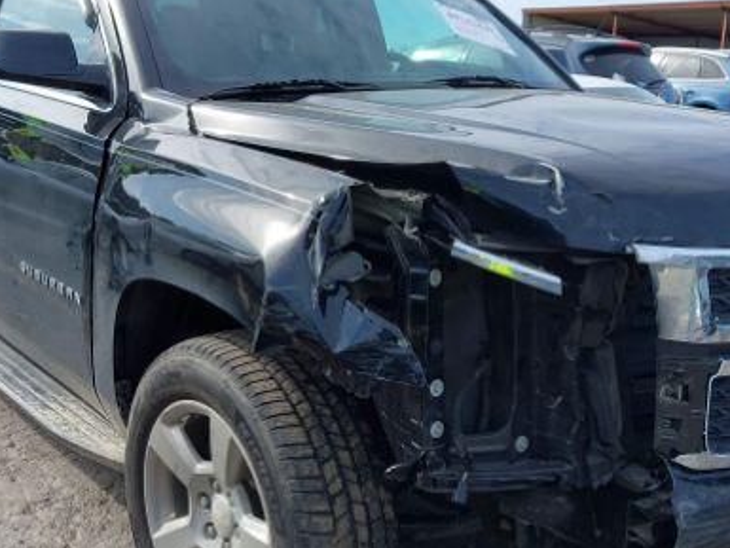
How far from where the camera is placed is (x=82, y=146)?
2.85 m

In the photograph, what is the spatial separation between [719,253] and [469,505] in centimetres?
75

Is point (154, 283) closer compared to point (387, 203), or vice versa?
point (387, 203)

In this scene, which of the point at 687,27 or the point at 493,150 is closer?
the point at 493,150

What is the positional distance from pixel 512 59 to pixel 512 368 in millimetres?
1889

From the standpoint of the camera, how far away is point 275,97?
9.07 feet

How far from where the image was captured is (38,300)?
3158 mm

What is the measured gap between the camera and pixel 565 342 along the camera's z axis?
2.01 metres

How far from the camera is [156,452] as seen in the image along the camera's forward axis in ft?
8.34

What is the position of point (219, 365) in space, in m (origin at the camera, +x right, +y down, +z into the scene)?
(-0.33, 0.20, 2.27)

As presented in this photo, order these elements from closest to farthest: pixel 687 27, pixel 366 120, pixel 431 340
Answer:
pixel 431 340 → pixel 366 120 → pixel 687 27

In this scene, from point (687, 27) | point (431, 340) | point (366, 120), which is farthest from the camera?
point (687, 27)

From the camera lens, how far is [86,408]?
125 inches

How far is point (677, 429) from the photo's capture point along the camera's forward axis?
197cm

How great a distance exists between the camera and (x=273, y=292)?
2.05 meters

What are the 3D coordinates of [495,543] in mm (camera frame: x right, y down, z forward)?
(320, 658, 2457)

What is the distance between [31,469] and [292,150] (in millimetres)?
1975

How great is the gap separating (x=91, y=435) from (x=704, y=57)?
12093mm

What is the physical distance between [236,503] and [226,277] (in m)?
0.55

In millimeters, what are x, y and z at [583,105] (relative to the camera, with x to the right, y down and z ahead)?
(644, -499, 2939)

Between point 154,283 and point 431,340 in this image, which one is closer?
point 431,340

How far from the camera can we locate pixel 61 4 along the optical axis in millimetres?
3218

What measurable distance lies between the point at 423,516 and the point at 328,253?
0.69 m
